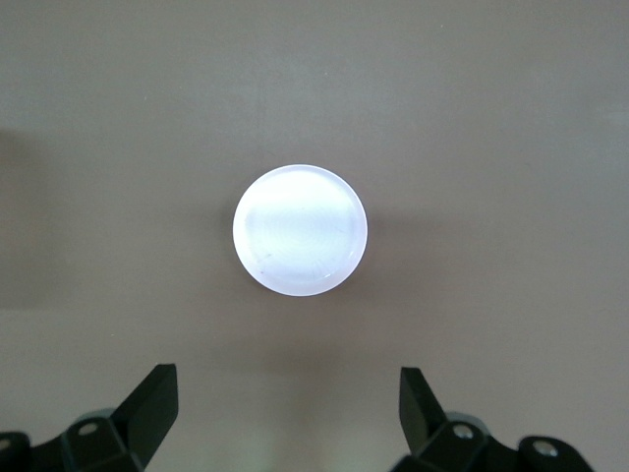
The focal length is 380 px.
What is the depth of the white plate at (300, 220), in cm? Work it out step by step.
True size ≈ 18.6 cm
Edge pixels: (233, 230), (367, 230)
Size in the image = 367 − 233 = 134 px
Distance from the camera = focal length × true size / size in the image = 380 × 18.6 / 134 = 52.7 cm
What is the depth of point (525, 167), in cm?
53.0
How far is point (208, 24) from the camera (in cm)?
48.2
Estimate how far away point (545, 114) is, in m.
0.515
